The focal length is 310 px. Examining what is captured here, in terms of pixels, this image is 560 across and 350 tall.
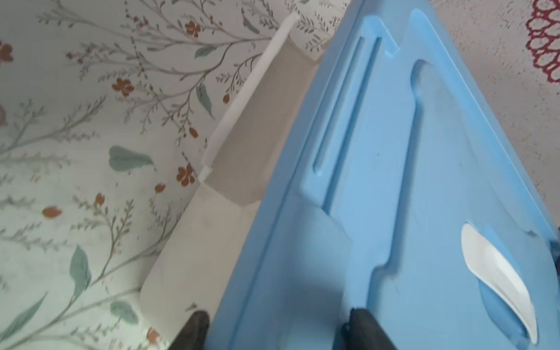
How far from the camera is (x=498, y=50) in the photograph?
53.1 cm

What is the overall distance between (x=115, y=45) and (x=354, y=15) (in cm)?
19.9

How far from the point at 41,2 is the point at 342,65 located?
0.752 feet

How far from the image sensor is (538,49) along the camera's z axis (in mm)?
491

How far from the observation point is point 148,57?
0.258 meters

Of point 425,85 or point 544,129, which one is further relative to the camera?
point 544,129

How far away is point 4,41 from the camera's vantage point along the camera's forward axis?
0.653 feet

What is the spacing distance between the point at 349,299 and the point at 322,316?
1.5 cm

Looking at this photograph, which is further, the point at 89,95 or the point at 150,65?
the point at 150,65

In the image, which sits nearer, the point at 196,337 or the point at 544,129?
the point at 196,337

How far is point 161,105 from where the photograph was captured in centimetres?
25.9

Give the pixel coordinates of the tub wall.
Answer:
[197, 250]

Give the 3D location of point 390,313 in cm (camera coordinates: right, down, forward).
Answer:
(3.8, 4.5, 11.1)

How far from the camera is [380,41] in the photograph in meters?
0.137

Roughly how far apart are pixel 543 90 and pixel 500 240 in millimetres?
451

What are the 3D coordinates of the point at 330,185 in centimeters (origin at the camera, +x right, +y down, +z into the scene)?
(1.6, 0.3, 10.0)

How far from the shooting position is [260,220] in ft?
0.300

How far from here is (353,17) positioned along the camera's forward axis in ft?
0.443
